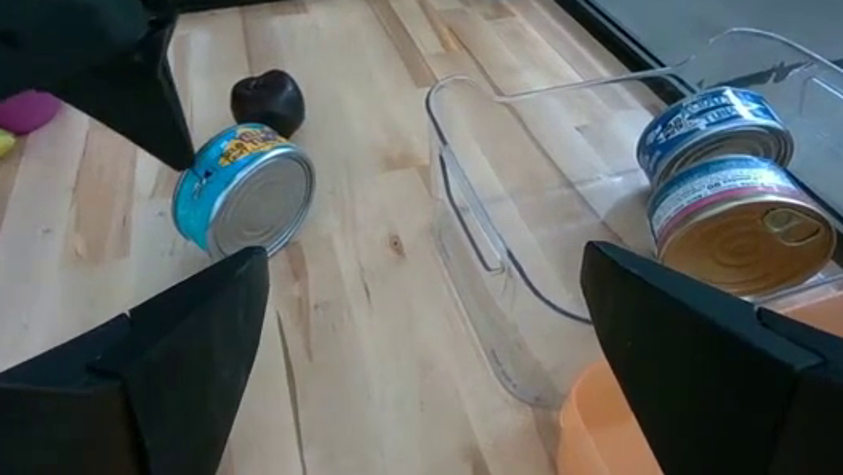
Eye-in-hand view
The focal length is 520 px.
the small dark round fruit at (x=268, y=101) distance from fingertips (millimeters): 304
the blue tuna can at (x=242, y=194) lateral offset from jaws (millimeters): 91 left
TCP to the blue tuna can at (x=242, y=194) along tool axis (millimeters): 170
